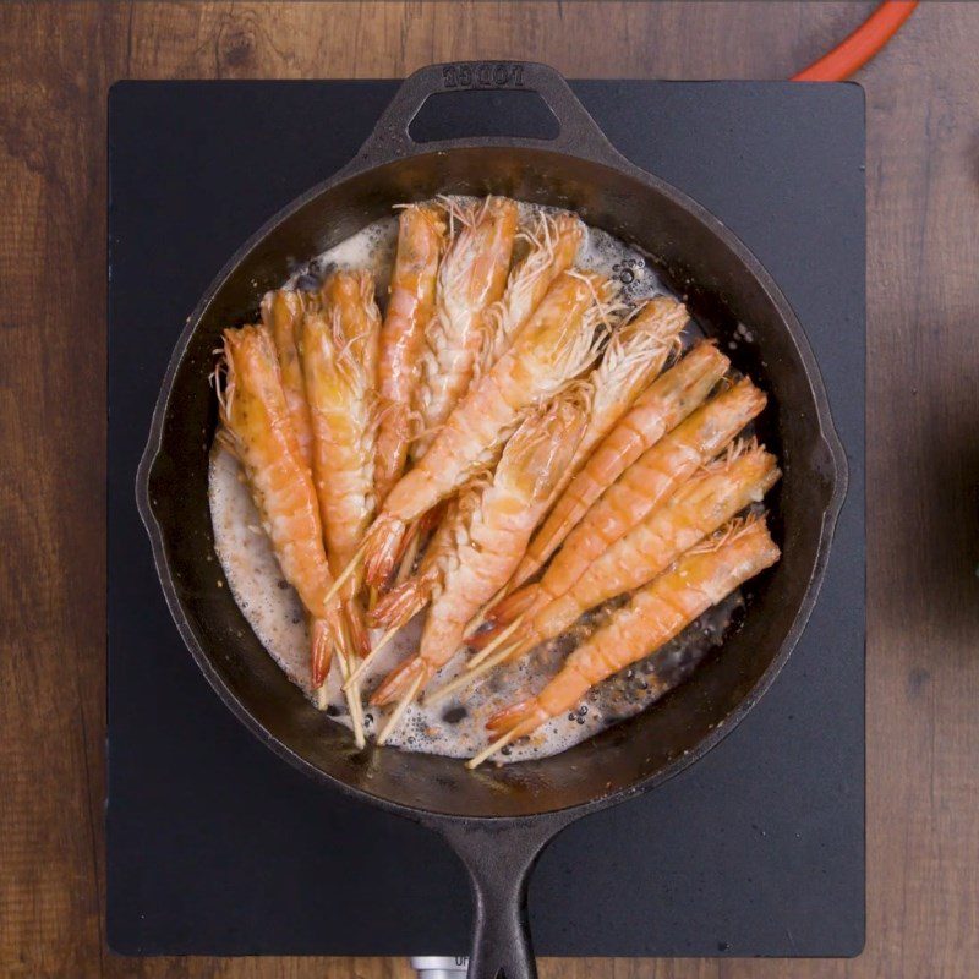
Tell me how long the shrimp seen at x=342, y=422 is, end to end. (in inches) 5.8 inches
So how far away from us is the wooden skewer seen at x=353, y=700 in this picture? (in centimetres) 60.6 centimetres
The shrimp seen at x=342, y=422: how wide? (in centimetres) 2.4 centimetres
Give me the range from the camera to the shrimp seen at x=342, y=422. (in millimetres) 606 millimetres
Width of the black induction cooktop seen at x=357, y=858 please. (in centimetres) 30.3 centimetres
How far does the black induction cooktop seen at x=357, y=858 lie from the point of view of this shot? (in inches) 25.2 inches
